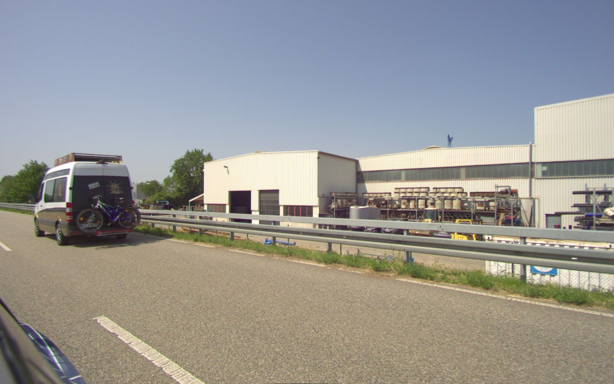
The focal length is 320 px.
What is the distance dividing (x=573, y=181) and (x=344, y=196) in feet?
69.0

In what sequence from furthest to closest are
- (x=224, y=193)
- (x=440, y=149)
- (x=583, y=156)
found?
(x=224, y=193), (x=440, y=149), (x=583, y=156)

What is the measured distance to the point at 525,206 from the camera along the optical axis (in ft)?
100

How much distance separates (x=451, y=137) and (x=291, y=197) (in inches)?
1996

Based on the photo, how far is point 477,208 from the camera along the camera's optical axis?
32.1 metres

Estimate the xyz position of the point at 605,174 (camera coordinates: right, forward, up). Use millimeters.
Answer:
(26011, 27325, 1381)

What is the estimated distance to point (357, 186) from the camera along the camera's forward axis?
137 ft

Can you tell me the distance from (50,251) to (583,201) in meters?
37.2

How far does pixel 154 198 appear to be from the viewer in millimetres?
9641

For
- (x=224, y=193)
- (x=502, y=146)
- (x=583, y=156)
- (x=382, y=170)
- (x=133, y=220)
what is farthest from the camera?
(x=224, y=193)

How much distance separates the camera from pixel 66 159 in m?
10.3

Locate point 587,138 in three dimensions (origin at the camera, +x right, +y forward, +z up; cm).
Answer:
(2510, 2809, 451)

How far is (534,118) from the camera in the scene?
3039cm

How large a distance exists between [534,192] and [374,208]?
49.4 ft

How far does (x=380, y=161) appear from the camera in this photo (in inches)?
1567

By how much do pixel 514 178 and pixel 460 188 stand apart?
479 cm

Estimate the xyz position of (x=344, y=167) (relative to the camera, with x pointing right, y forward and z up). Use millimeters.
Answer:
(5176, 39293, 2852)

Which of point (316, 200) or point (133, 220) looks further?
point (316, 200)

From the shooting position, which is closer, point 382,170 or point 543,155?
point 543,155

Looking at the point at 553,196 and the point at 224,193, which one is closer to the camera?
the point at 553,196

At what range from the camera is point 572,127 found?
2870 centimetres

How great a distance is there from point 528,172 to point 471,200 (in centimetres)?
556

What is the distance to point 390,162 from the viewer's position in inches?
1535
